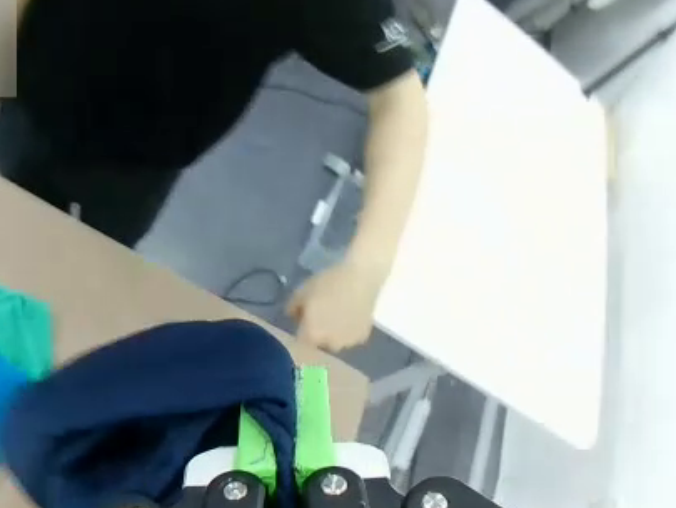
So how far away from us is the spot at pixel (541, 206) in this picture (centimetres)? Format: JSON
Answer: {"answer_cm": 135.1}
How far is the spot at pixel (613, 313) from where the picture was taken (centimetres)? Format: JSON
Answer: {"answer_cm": 192.3}
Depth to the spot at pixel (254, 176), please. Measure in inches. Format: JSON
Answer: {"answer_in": 82.7}
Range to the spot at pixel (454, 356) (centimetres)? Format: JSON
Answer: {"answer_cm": 102.5}
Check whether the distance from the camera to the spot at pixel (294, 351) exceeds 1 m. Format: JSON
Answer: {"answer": false}
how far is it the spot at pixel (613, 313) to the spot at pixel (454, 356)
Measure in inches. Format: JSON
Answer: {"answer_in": 45.7}
